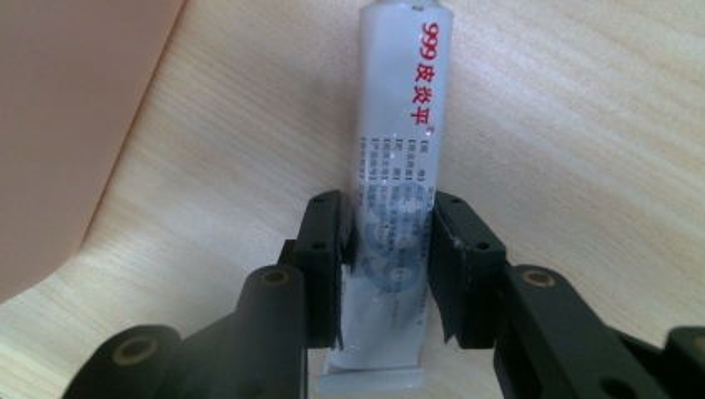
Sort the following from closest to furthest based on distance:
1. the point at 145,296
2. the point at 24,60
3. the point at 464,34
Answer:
the point at 24,60 < the point at 464,34 < the point at 145,296

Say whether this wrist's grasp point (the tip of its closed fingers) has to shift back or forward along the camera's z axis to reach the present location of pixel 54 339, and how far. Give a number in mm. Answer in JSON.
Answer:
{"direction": "forward", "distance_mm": 22}

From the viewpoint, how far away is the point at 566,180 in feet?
0.33

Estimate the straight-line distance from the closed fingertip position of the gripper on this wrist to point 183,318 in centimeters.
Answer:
7.7

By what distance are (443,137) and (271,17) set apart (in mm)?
57

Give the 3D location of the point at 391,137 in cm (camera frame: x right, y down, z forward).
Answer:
(0.8, -1.3, 7.7)

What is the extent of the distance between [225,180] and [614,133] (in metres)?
0.11

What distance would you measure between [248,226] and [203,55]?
0.05 m

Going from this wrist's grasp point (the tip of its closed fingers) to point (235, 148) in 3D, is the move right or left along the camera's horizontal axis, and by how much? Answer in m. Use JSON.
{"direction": "left", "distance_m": 0.044}

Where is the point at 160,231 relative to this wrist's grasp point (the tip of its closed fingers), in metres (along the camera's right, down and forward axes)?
(-0.071, 0.004, 0.005)

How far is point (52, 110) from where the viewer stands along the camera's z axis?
0.08 m

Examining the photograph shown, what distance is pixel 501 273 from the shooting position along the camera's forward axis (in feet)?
0.23

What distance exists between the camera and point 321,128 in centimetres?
10.4

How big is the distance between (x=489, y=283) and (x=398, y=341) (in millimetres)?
31

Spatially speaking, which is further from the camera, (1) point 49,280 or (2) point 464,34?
(1) point 49,280

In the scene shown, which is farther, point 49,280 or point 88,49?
point 49,280

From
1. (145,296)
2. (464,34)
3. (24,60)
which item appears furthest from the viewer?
(145,296)

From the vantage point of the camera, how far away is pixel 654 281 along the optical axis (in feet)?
0.35

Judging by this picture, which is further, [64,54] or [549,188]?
[549,188]

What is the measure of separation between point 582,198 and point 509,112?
3.3 cm

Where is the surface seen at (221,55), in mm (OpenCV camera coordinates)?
(-36, -40, 101)

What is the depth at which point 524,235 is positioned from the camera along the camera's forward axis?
0.352 feet

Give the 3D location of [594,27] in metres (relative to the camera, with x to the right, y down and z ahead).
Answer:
(0.061, -0.043, 0.091)

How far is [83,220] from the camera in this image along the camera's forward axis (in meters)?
0.11

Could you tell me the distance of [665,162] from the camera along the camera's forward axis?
0.320ft

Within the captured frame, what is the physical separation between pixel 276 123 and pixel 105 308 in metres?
0.09

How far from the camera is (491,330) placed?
0.248 feet
